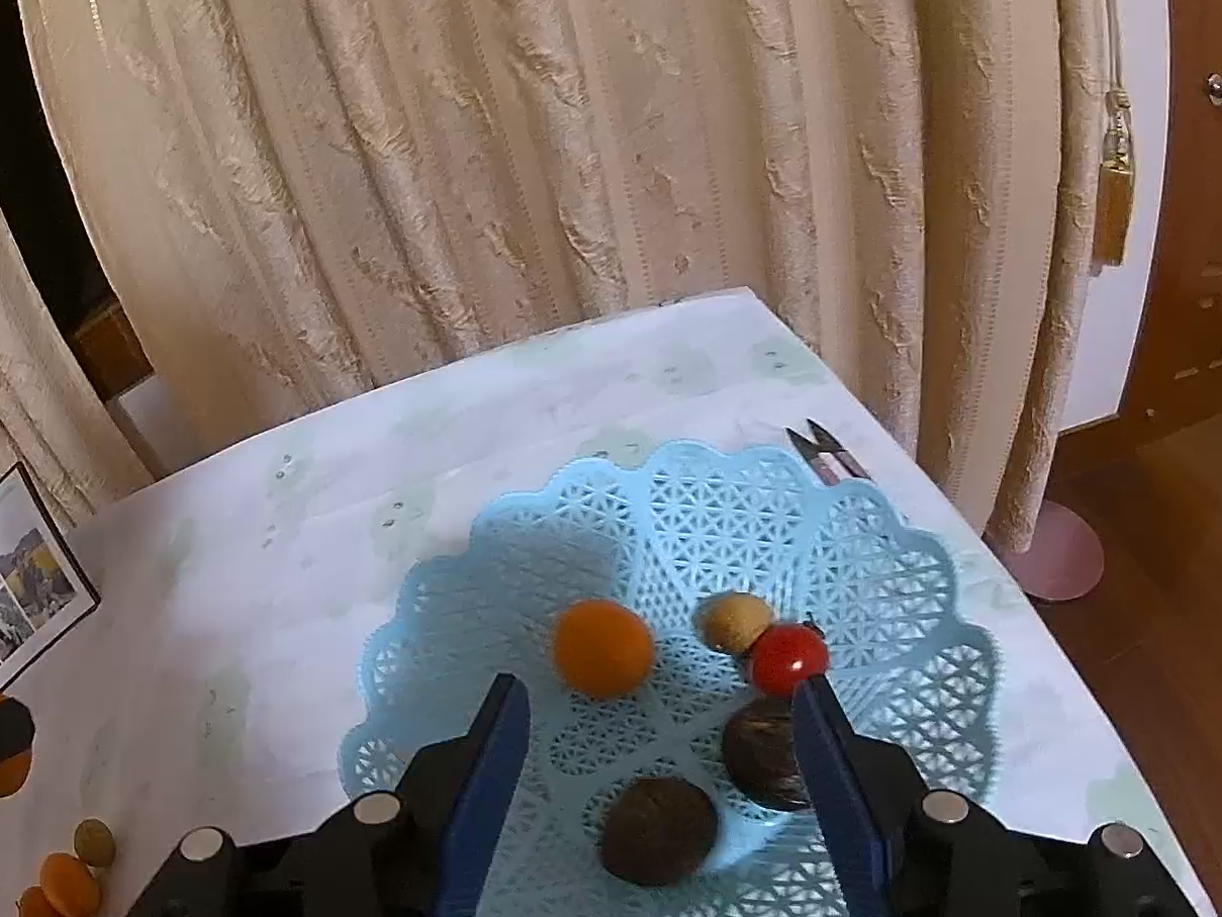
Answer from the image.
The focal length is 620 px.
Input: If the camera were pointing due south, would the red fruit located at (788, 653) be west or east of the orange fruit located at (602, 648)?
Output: west
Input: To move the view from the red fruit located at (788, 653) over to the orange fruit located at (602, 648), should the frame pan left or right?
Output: left
